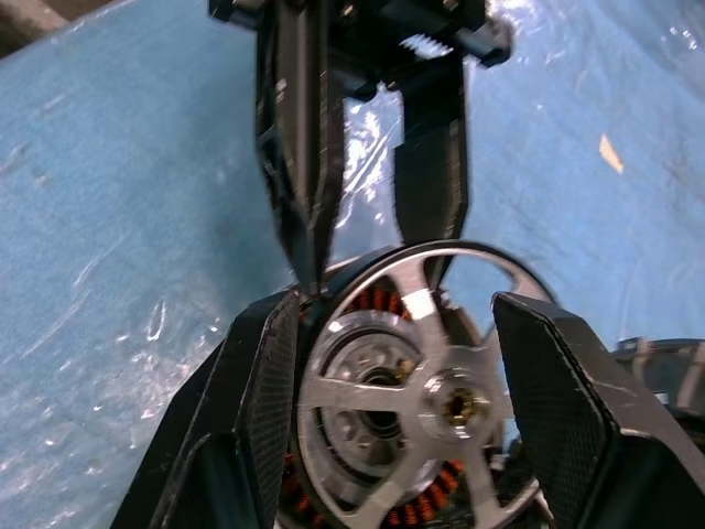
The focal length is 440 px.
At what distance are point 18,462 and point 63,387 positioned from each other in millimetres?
23

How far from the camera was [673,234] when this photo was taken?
0.349 metres

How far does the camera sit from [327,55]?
4.20 inches

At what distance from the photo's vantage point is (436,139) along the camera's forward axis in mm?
136

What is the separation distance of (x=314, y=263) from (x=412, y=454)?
2.01 inches

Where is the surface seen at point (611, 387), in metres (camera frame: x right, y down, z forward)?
(0.039, 0.018, 0.065)

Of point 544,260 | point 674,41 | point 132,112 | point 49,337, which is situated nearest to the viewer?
point 49,337

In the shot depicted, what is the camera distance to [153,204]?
17.3cm

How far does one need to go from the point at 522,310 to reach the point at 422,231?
0.149 ft

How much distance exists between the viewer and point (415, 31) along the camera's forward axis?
0.401 ft

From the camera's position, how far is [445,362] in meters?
0.108

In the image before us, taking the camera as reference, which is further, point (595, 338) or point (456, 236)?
point (456, 236)

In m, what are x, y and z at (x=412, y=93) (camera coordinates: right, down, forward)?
(0.021, -0.060, 0.147)

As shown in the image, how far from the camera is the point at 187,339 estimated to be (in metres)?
0.160

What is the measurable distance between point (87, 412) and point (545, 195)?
0.280 m

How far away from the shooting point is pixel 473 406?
0.106 meters

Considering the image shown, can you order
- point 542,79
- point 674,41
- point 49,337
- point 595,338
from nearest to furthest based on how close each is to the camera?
point 595,338, point 49,337, point 542,79, point 674,41

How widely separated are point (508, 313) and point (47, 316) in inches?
5.65

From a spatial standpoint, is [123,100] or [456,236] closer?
[456,236]

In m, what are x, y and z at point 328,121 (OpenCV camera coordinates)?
(-0.005, -0.035, 0.104)

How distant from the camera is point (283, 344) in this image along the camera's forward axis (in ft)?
0.285

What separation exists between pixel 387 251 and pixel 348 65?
0.064 m

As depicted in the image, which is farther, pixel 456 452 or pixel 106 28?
pixel 106 28
